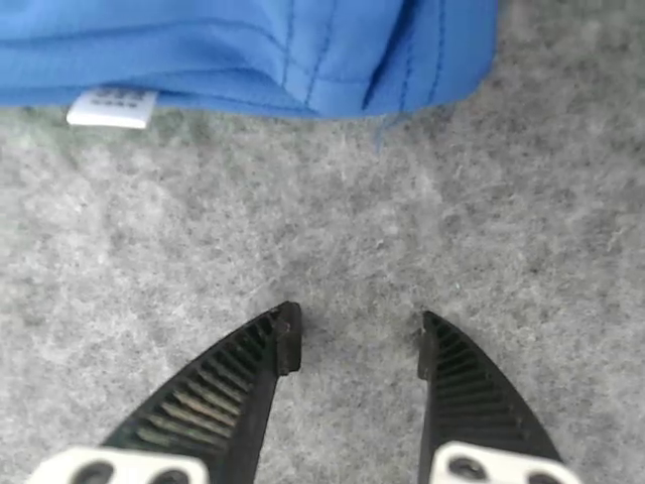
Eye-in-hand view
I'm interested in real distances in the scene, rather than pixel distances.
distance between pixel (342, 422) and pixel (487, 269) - 0.059 meters
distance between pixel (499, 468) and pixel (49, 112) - 0.120 meters
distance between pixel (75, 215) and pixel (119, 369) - 0.043 meters
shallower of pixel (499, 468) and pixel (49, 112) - pixel (499, 468)
